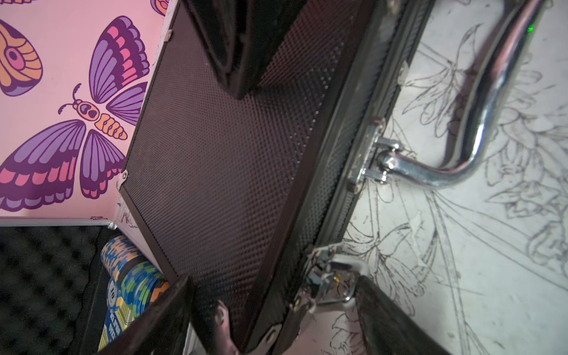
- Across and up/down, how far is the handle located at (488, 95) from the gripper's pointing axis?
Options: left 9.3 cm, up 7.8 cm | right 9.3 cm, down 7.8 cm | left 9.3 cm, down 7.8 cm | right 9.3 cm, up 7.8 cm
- right 9.3 cm, up 7.8 cm
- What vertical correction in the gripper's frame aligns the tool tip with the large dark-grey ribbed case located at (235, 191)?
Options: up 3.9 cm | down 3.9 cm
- up 3.9 cm
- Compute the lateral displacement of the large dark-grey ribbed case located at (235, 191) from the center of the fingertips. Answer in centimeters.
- left 1.9 cm
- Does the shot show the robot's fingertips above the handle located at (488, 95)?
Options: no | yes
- no
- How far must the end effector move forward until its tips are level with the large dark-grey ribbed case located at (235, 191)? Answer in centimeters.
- 1.8 cm
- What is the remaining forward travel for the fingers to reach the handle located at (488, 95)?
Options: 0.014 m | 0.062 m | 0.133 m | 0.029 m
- 0.029 m
